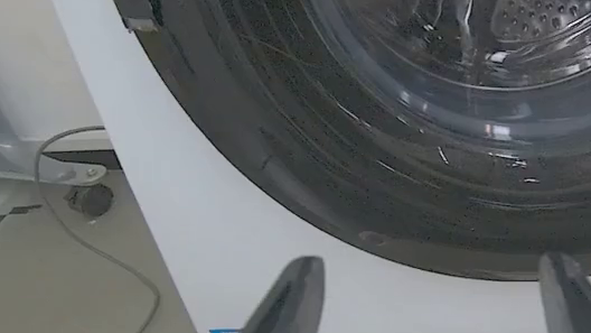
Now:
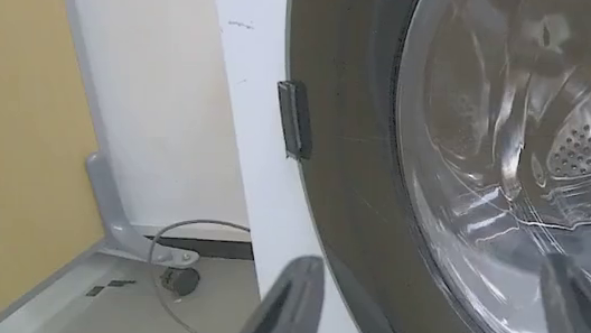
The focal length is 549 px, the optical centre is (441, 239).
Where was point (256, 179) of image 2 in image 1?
[94, 59]
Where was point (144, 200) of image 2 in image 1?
[32, 109]
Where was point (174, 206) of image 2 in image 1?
[66, 113]
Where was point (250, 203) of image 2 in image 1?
[94, 93]
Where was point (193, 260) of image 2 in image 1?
[100, 175]
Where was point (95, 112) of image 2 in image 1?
out of view
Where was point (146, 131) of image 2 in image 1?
[11, 28]
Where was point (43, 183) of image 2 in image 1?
out of view
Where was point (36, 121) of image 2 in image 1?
out of view
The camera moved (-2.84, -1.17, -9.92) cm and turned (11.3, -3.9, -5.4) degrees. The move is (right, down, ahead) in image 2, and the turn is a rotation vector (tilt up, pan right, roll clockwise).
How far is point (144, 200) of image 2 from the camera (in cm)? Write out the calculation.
Same point in image 1: (32, 109)
Lens distortion: too large to triangulate
Depth by eye: about 111.8 cm
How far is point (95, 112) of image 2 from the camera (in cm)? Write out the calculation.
Same point in image 1: out of view, so can't triangulate
Depth by eye: about 101.7 cm
